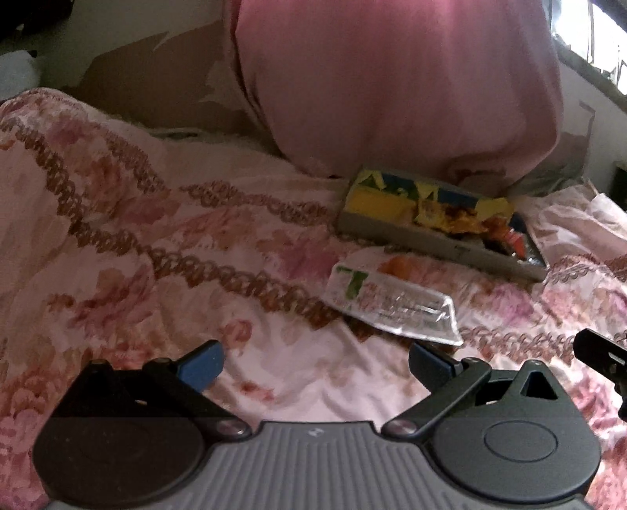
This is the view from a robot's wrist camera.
Where in the image do you see a shallow box, and how far from the camera (in centimeters)?
(x=438, y=239), 37.8 cm
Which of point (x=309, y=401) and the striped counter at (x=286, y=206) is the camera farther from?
I don't see any striped counter in this image.
Quick one: depth of point (x=118, y=463)?
3.7 cm, roughly.
distance from point (x=163, y=120) to point (x=537, y=337)?
Around 106.6 cm, point to point.
